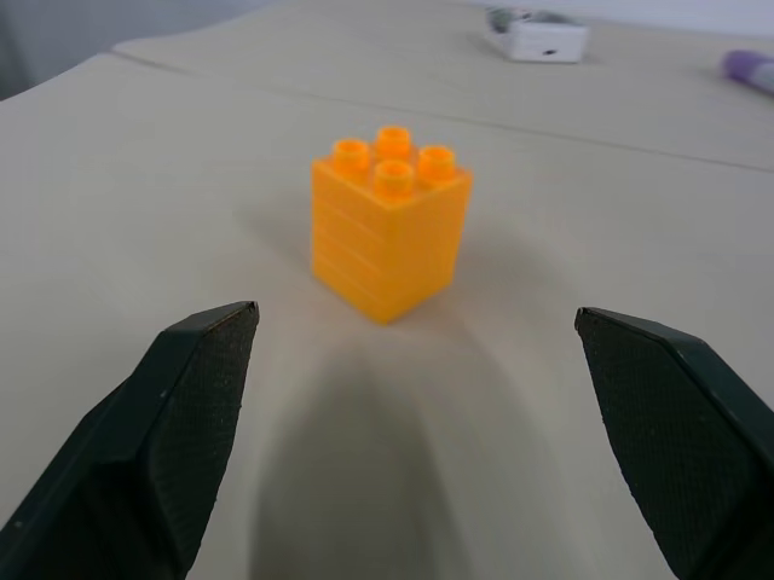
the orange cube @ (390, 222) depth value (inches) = 5
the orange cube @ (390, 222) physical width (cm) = 5
